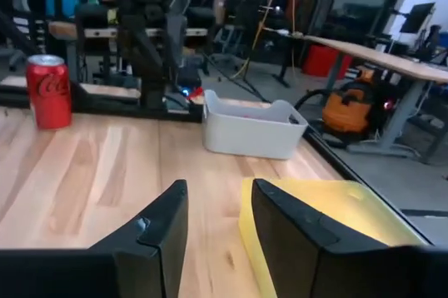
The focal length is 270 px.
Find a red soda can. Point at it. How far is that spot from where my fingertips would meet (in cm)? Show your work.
Where the fingertips would meet: at (227, 194), depth: about 10.9 cm
Red soda can: at (48, 79), depth: about 43.9 cm
Forward = object depth - fingertip depth = 43.9 - 10.9 = 33.0 cm
Right of the fingertips: about -25.9 cm
Down from the fingertips: about -13.1 cm
Total distance = sqrt(forward^2 + right^2 + down^2) = sqrt(33.0^2 + (-25.9)^2 + (-13.1)^2) = 43.9 cm
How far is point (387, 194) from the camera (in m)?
2.052
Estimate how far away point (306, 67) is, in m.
4.860
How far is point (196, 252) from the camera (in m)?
0.314
